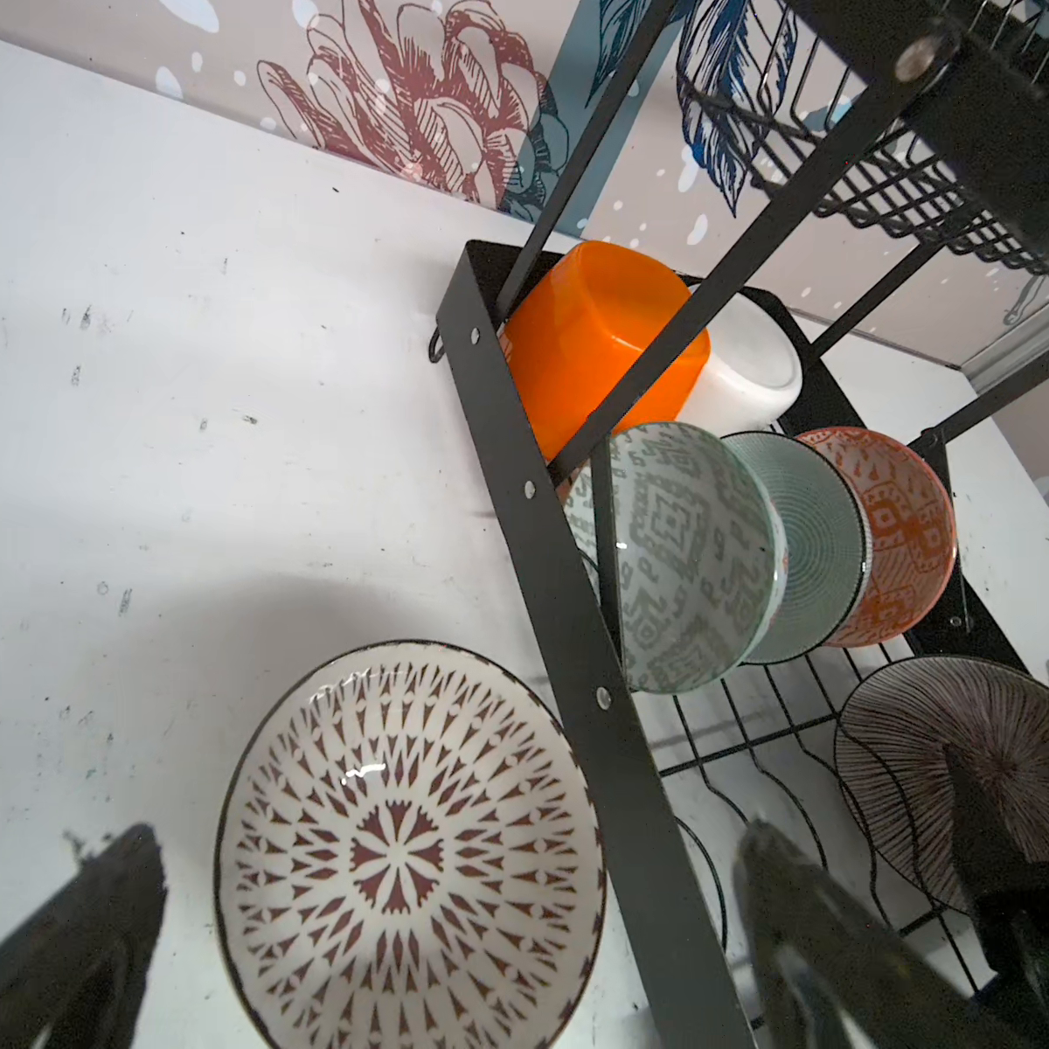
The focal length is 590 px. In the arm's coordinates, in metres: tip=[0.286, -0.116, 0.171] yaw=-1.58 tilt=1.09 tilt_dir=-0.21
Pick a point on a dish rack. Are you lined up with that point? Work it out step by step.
Dish rack: pixel (994, 140)
Going straight down, the gripper lands at: (305, 897)
Offset right in the image ~ 0.101 m
Offset up in the image ~ 0.125 m
Image right, in the arm's axes = (cos(yaw), sin(yaw)) = (cos(-1.58), sin(-1.58)) = (-0.009, -1.000)
Image up, in the arm's axes = (-sin(yaw), cos(yaw)) = (1.000, -0.009)
Move = offset right * image right + offset up * image up = 0.101 * (-0.009, -1.000) + 0.125 * (1.000, -0.009) = (0.124, -0.102) m
New position = tip + move = (0.286, -0.116) + (0.124, -0.102) = (0.410, -0.218) m
Length of the move = sqrt(0.124**2 + (-0.102)**2) = 0.161 m
Lined up (within 0.02 m)? 0.161 >= 0.02, so no
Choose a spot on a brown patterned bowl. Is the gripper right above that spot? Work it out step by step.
Brown patterned bowl: pixel (411, 876)
Going straight down, the gripper lands at: (305, 897)
Offset right in the image ~ 0.037 m
Offset up in the image ~ 0.006 m
Image right, in the arm's axes = (cos(yaw), sin(yaw)) = (cos(-1.58), sin(-1.58)) = (-0.009, -1.000)
Image up, in the arm's axes = (-sin(yaw), cos(yaw)) = (1.000, -0.009)
Move = offset right * image right + offset up * image up = 0.037 * (-0.009, -1.000) + 0.006 * (1.000, -0.009) = (0.006, -0.037) m
New position = tip + move = (0.286, -0.116) + (0.006, -0.037) = (0.292, -0.153) m
Length of the move = sqrt(0.006**2 + (-0.037)**2) = 0.037 m
Lined up (within 0.02 m)? 0.037 >= 0.02, so no
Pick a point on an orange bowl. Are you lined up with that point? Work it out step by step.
Orange bowl: pixel (900, 493)
Going straight down, the gripper lands at: (305, 897)
Offset right in the image ~ 0.280 m
Offset up in the image ~ 0.169 m
Image right, in the arm's axes = (cos(yaw), sin(yaw)) = (cos(-1.58), sin(-1.58)) = (-0.009, -1.000)
Image up, in the arm's axes = (-sin(yaw), cos(yaw)) = (1.000, -0.009)
Move = offset right * image right + offset up * image up = 0.280 * (-0.009, -1.000) + 0.169 * (1.000, -0.009) = (0.166, -0.282) m
New position = tip + move = (0.286, -0.116) + (0.166, -0.282) = (0.452, -0.398) m
Length of the move = sqrt(0.166**2 + (-0.282)**2) = 0.327 m
Lined up (within 0.02 m)? 0.327 >= 0.02, so no
